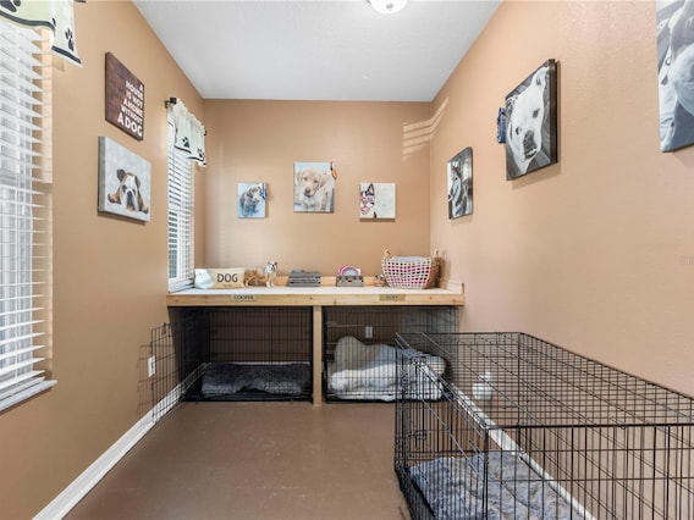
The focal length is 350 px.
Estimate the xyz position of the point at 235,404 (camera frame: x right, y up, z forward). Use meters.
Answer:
(-0.88, -1.13, 2.70)

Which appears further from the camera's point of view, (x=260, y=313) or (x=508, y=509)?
(x=260, y=313)

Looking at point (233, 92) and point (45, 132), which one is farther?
point (233, 92)

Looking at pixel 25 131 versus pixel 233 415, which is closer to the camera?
pixel 25 131

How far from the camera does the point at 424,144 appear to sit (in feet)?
11.8

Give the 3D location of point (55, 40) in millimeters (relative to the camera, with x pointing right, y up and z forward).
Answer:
(-1139, 856, 1324)

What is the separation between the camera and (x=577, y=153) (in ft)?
5.17

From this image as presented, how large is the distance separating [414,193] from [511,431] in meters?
2.26

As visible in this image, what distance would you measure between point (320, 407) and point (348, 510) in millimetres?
1118

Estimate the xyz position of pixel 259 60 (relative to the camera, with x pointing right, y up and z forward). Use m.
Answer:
(-0.69, 1.58, 2.75)

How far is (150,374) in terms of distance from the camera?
2.30 meters

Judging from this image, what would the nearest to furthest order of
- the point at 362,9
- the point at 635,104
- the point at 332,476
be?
the point at 635,104
the point at 332,476
the point at 362,9

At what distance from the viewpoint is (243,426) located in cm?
234

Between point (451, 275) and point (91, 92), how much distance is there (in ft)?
8.89

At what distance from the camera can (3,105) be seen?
1.31 m

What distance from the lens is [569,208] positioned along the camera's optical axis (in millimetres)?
1621

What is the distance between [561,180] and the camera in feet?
5.50

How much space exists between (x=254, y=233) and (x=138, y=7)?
191 centimetres

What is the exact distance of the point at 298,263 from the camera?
3509mm

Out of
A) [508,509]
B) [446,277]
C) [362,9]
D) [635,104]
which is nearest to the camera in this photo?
[635,104]

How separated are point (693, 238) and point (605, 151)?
0.48 meters

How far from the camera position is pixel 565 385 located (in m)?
1.62

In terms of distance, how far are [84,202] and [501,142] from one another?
2279mm
